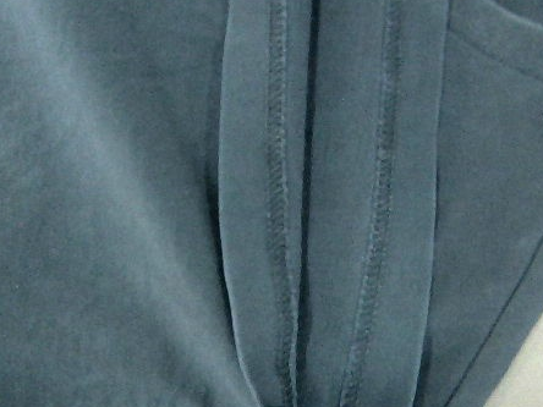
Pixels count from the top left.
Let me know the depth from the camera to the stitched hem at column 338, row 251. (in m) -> 0.205 m
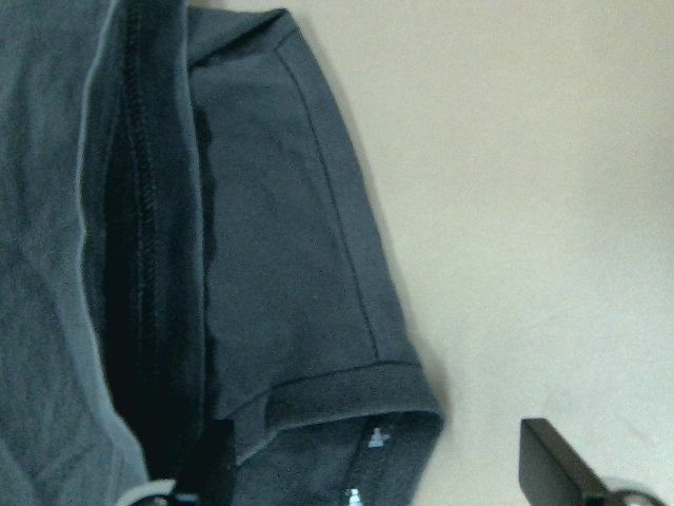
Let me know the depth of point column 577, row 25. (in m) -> 0.220 m
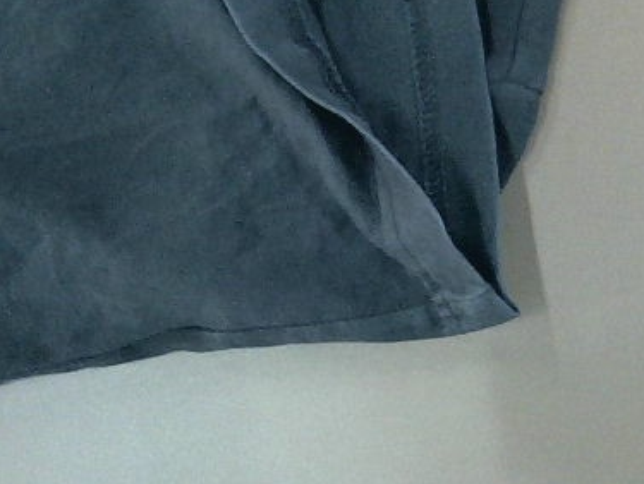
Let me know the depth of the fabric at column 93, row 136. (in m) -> 0.285 m
